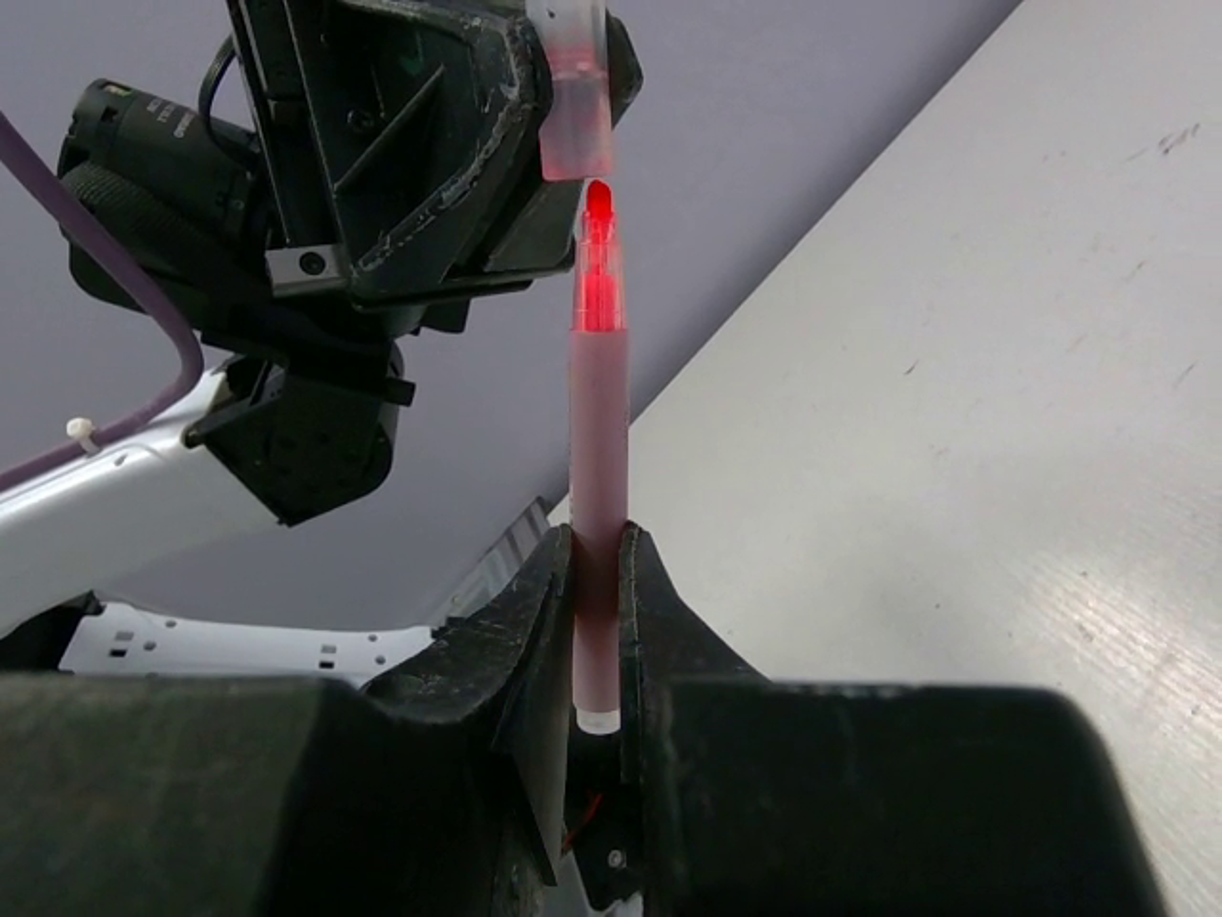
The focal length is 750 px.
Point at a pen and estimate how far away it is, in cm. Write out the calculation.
Position in the image: (600, 323)
Edge pixels: (569, 457), (627, 457)
Size in pixels = 627 − 569 = 58 px
Real size ≈ 1.1 cm
Depth = focal length × real size ÷ size in pixels = 750 × 1.1 ÷ 58 = 14.2 cm
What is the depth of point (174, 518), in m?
0.31
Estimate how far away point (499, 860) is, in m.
0.06
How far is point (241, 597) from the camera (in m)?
0.72
